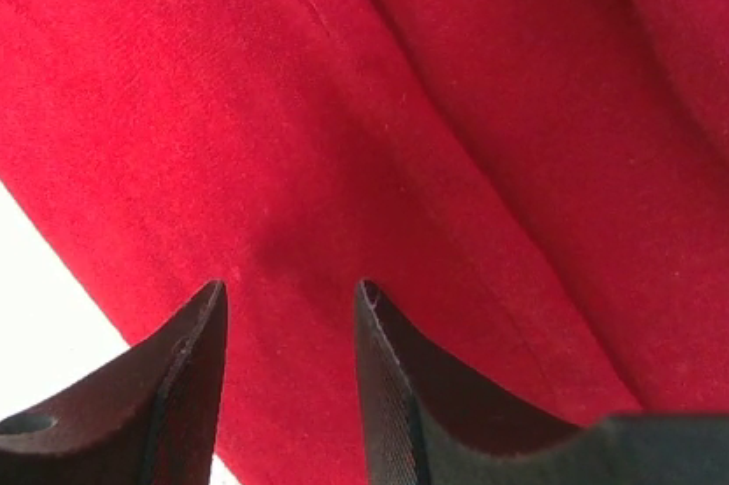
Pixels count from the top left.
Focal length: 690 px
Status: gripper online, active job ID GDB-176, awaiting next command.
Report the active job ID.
GDB-176
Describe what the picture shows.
A close-up of red fabric with soft folds lying over a white surface, with two dark gripper fingers reaching in from the bottom edge.
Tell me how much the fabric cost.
I can't tell the fabric's price from a photo.
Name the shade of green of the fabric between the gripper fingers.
It's red, not green.
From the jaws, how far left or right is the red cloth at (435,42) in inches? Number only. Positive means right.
1.1
